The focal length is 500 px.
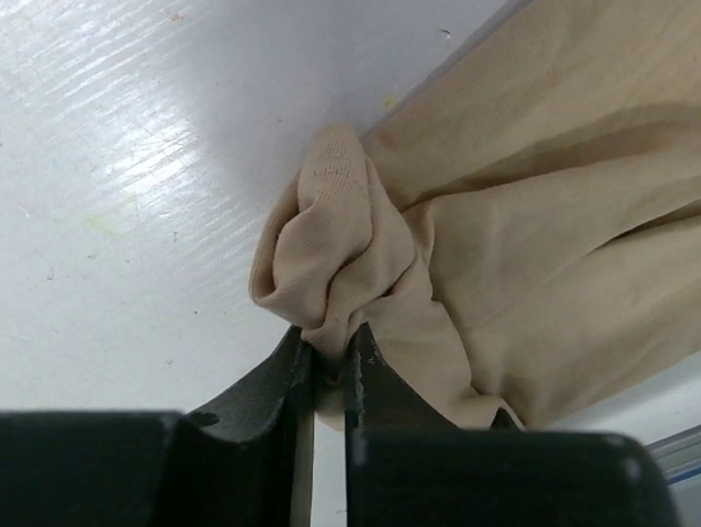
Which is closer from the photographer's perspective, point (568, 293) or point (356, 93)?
point (356, 93)

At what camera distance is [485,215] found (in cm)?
15.8

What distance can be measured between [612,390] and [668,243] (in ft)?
0.325

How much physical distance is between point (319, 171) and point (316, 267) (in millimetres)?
26

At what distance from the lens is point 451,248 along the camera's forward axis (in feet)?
0.551

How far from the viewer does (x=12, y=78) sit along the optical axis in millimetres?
117

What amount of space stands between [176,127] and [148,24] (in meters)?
0.026

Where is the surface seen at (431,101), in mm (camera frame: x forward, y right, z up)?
(136, 22, 44)

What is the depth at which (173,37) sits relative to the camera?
117 millimetres

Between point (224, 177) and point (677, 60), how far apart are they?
13.3 centimetres

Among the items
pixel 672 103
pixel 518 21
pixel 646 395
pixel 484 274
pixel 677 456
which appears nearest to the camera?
pixel 518 21

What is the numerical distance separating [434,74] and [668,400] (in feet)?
0.865

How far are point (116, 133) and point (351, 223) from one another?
0.215 ft

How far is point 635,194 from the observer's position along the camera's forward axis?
0.534 ft

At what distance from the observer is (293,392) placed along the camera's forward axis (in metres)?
0.088

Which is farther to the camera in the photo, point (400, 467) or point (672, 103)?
point (672, 103)

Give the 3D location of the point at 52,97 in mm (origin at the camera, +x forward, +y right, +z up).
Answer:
(122, -73, 40)

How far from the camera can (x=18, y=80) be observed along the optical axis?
11.8 cm

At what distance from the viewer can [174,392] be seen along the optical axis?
0.682 feet

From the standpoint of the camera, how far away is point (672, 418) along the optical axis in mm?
307

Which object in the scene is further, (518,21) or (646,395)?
(646,395)

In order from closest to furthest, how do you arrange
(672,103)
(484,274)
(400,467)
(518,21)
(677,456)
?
(400,467), (518,21), (672,103), (484,274), (677,456)

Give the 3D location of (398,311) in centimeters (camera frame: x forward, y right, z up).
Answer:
(16.3, 1.6, -1.6)
